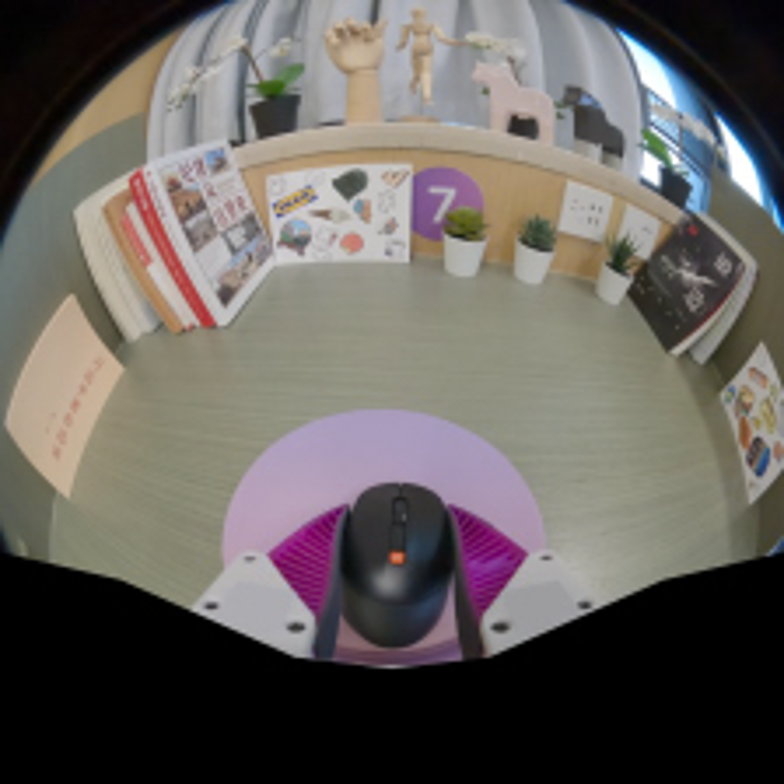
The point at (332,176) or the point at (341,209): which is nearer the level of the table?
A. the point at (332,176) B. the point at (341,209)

B

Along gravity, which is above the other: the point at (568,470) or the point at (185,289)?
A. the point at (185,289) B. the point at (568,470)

A

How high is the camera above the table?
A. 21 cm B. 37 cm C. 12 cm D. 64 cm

A

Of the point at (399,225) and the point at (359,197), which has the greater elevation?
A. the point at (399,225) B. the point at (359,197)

B

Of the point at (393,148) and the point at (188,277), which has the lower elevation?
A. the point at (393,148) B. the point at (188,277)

B

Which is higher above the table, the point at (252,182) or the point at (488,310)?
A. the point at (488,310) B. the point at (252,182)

B

